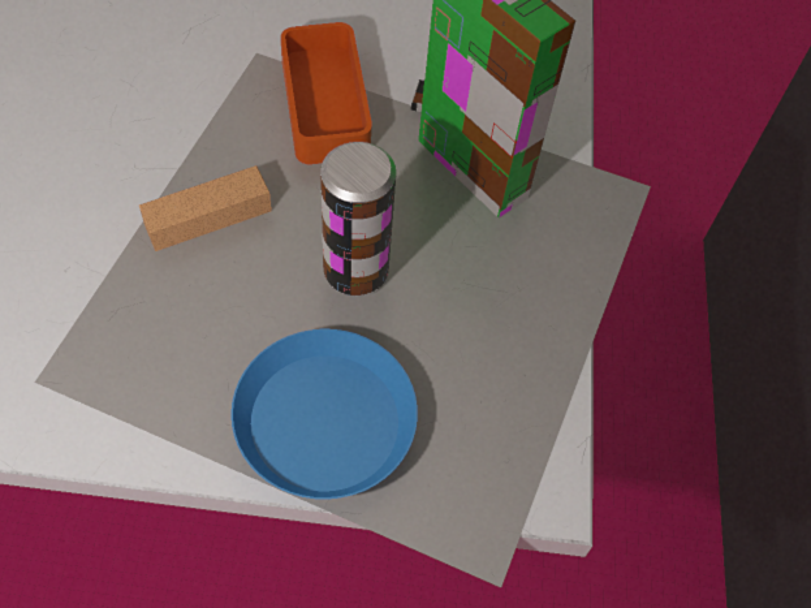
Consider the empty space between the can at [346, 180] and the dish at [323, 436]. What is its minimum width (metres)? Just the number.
0.04
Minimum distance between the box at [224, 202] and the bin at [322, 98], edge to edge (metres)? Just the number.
0.04
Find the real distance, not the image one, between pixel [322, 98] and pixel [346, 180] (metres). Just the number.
0.23
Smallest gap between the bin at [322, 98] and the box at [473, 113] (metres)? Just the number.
0.04
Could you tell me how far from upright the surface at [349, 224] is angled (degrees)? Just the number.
0
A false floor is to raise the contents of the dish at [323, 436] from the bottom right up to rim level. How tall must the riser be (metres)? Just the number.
0.02
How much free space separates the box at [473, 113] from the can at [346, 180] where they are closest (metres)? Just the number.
0.10
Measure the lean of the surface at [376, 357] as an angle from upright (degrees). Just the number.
31
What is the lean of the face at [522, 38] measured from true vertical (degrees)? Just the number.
1
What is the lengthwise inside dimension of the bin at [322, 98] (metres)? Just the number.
0.13
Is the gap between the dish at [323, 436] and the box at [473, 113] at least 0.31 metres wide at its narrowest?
nope
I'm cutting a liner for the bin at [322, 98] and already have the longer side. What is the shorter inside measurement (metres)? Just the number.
0.06
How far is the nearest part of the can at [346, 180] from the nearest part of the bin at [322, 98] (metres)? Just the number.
0.09
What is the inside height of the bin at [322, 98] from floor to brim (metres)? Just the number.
0.03
